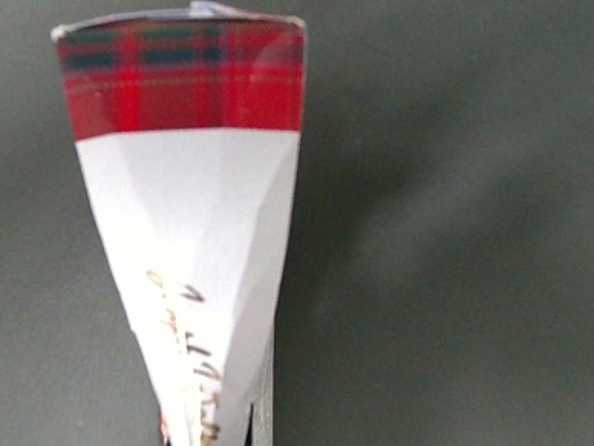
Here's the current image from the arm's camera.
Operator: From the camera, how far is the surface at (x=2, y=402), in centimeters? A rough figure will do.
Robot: The estimated depth of the surface at (x=2, y=402) from the camera is 23 centimeters.
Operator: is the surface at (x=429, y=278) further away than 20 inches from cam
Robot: No
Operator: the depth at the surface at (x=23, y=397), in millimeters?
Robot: From the lens, the surface at (x=23, y=397) is about 227 millimeters away.
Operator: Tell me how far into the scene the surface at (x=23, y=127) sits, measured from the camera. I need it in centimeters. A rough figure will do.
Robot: The surface at (x=23, y=127) appears at a camera distance of 22 centimeters.
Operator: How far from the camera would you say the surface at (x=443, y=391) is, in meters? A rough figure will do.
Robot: The z-distance from the camera to the surface at (x=443, y=391) is 0.22 meters.
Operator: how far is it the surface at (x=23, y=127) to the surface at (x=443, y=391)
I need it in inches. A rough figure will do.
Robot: Going straight from the surface at (x=23, y=127) to the surface at (x=443, y=391) covers 7 inches.
